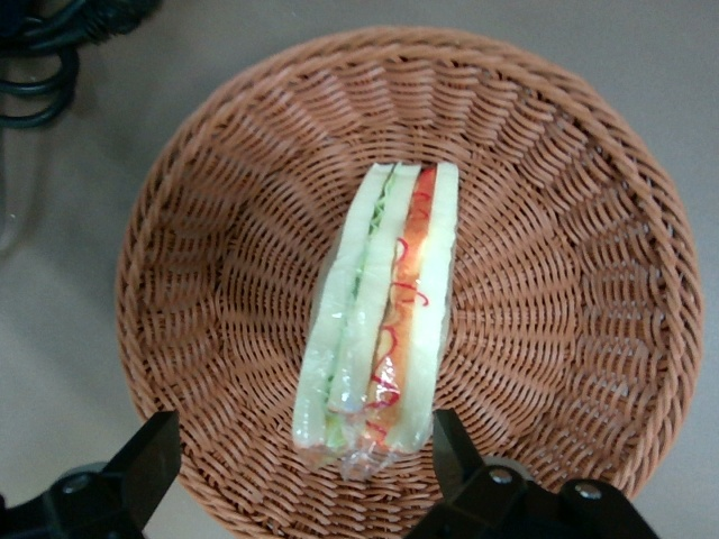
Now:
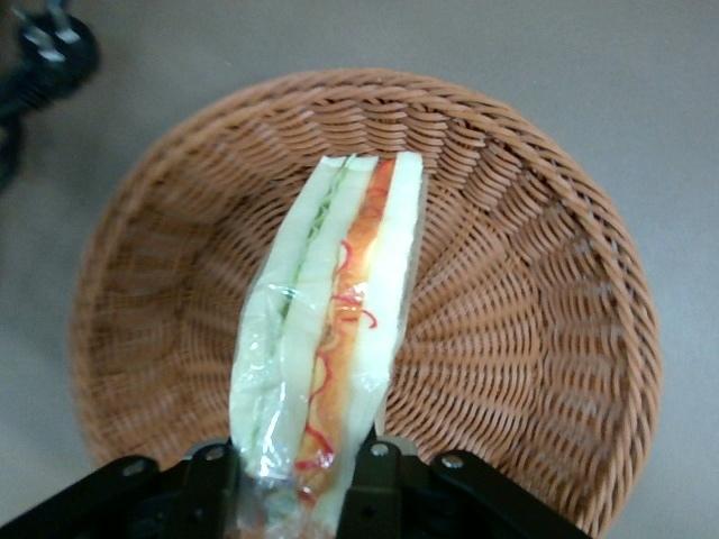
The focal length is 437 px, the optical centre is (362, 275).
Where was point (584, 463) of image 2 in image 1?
[610, 442]
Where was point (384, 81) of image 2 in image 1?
[462, 44]
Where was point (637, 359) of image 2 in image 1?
[679, 344]
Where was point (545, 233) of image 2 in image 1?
[599, 214]
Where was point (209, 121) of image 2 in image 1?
[280, 68]
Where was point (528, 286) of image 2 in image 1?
[571, 267]
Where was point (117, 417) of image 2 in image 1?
[157, 355]
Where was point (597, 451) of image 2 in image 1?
[624, 432]
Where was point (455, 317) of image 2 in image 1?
[496, 289]
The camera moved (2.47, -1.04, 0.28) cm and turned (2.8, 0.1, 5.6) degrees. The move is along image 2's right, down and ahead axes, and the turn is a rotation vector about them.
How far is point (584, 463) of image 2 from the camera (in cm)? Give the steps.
Same point in image 1: (610, 442)
Lens distortion: small
Corrected for the turn = (610, 442) rotated by (-2.8, -0.1, -5.6) degrees = (630, 441)
Parallax in x = 630 - 584 = 46 px
Pixels from centre = 630 - 362 = 268 px
Depth = (focal length * move right - pixels from centre * move ahead) / parallax = (437 * 2.47 - 268 * 0.28) / 46 = (1079.39 - 75.04) / 46 = 1004.35 / 46 = 21.8 cm
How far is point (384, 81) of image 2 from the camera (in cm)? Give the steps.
Same point in image 1: (462, 44)
Lens distortion: small
Corrected for the turn = (462, 44) rotated by (-2.8, -0.1, -5.6) degrees = (437, 62)
Parallax in x = 437 - 384 = 53 px
Pixels from centre = 437 - 362 = 75 px
Depth = (focal length * move right - pixels from centre * move ahead) / parallax = (437 * 2.47 - 75 * 0.28) / 53 = (1079.39 - 21) / 53 = 1058.39 / 53 = 20.0 cm
